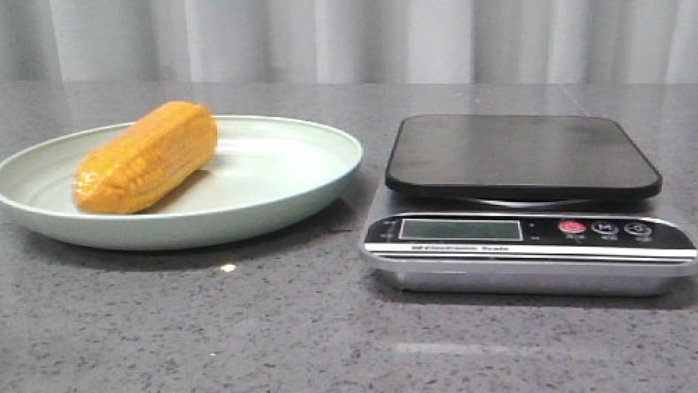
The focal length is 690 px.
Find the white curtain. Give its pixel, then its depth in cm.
(63, 7), 73.7 cm
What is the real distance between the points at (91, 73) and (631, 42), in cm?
62.2
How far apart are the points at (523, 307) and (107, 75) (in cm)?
67.5
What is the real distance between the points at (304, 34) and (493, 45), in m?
0.224
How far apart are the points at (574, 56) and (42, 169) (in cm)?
54.8
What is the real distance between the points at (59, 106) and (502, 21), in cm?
56.6
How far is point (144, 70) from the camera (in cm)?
81.1
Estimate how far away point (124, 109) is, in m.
0.802
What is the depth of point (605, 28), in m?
0.793
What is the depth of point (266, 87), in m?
0.837
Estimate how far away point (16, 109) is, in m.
0.808
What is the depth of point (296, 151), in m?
0.466
